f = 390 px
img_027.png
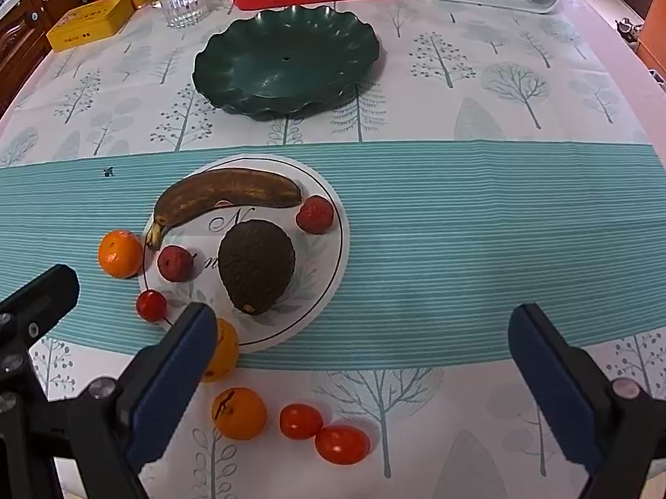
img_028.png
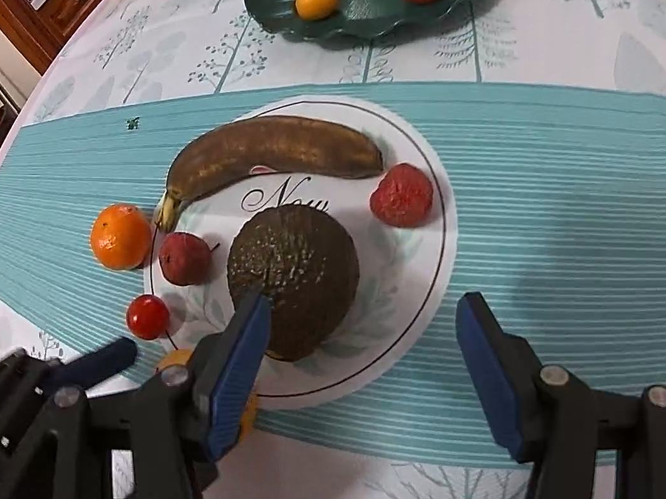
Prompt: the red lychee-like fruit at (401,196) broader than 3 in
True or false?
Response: false

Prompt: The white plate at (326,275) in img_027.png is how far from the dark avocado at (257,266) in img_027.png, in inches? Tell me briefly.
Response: I'd say 2.7 in.

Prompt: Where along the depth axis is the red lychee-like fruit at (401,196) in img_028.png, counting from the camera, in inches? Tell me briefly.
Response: It's 7.3 in away.

